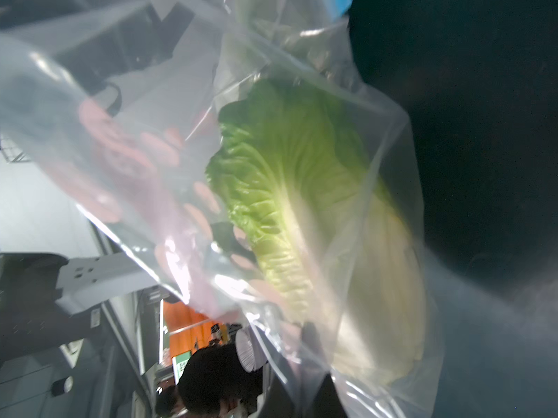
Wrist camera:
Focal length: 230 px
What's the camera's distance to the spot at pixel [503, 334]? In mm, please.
133 millimetres

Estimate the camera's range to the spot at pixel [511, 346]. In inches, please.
5.2 inches

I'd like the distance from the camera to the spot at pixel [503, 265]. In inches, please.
5.1 inches

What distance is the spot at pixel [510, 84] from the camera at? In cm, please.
11.2 centimetres

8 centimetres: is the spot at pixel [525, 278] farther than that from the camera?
yes

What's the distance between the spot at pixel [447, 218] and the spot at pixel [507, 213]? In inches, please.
1.4 inches

